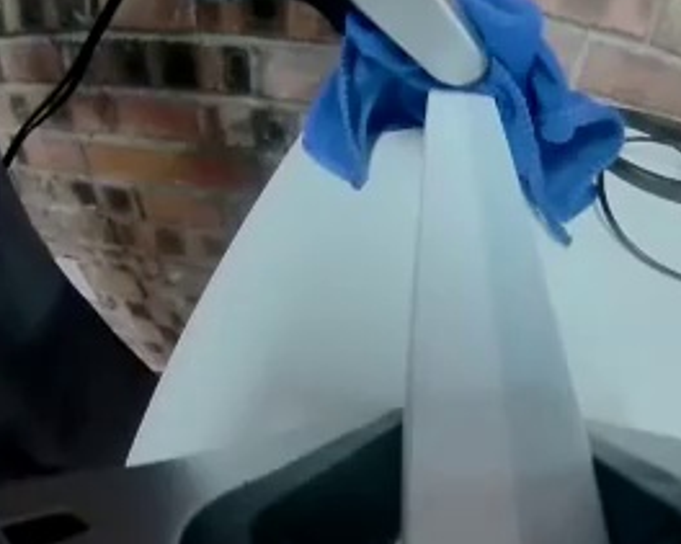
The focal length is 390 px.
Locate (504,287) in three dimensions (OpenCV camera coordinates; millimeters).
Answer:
(44, 5, 99)

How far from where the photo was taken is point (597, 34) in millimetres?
248

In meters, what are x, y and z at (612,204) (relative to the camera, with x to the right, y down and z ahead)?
(0.163, -0.038, 0.193)

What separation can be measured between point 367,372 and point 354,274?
0.143ft

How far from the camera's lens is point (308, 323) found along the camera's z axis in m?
0.145

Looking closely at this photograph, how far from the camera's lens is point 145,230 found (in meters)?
0.557

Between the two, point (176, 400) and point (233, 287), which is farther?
point (233, 287)

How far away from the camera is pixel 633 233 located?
17.4 cm

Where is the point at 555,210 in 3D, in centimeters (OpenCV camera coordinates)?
(10.5, -3.0, 17.0)

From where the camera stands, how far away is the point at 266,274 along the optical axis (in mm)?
162

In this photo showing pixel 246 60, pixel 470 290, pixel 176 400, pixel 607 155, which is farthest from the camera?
pixel 246 60

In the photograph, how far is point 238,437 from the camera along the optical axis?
0.388 ft

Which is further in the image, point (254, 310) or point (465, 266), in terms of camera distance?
point (254, 310)

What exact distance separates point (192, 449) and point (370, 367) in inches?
2.34

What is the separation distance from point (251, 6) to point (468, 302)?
1.134 feet

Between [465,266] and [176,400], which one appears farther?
[176,400]

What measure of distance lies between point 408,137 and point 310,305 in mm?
135

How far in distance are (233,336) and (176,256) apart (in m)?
0.483

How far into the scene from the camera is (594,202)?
191 mm

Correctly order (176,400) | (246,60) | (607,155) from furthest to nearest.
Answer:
(246,60) → (607,155) → (176,400)

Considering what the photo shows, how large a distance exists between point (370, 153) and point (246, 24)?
0.225 m

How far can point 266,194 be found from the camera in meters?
0.198

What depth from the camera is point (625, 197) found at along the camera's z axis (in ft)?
0.652
